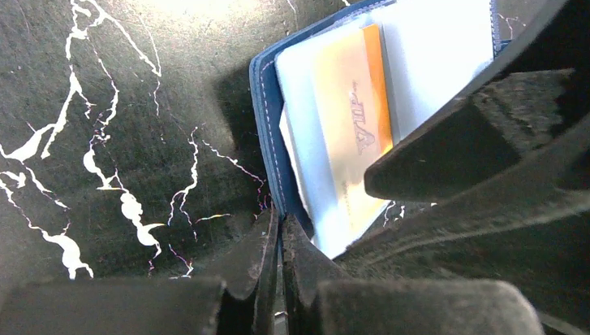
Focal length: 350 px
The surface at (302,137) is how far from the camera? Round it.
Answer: 13 cm.
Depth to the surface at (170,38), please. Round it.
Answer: 14 cm.
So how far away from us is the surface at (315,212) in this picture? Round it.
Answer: 14 cm.
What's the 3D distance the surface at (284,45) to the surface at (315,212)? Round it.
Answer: 6 cm.
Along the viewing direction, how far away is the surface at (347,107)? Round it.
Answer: 15 cm.
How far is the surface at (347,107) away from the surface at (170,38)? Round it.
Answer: 8 cm.
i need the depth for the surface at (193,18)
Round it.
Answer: 14 cm.
